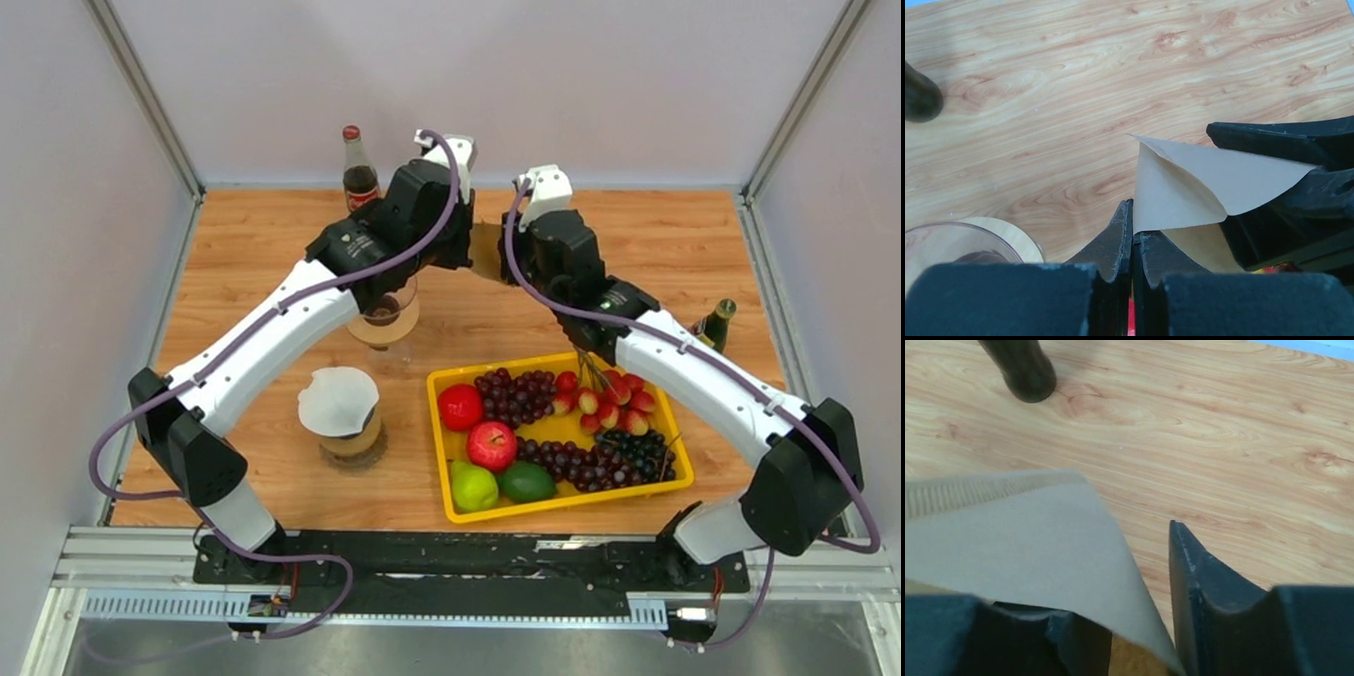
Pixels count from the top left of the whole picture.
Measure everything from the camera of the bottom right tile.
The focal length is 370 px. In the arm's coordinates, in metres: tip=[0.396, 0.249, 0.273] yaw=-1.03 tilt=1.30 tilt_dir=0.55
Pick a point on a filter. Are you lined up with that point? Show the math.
Filter: at (990, 539)
Going straight down, the gripper lands at: (1157, 603)
Error right in the picture ≈ -0.028 m
Error up in the picture ≈ -0.019 m (measured in the arm's xy plane; from this camera angle, the point appears above the landing spot)
Picture right, in the arm's axes = (cos(yaw), sin(yaw)) = (cos(-1.03), sin(-1.03)) = (0.515, -0.857)
Picture up, in the arm's axes = (-sin(yaw), cos(yaw)) = (0.857, 0.515)
Move = error right × picture right + error up × picture up = -0.028 × (0.515, -0.857) + (-0.019) × (0.857, 0.515) = (-0.031, 0.014) m
Goal = tip + move = (0.396, 0.249) + (-0.031, 0.014) = (0.365, 0.263) m
Length of the move = √((-0.031)² + 0.014²) = 0.034 m
Lined up (within 0.02 m)? 0.034 ≥ 0.02, so no
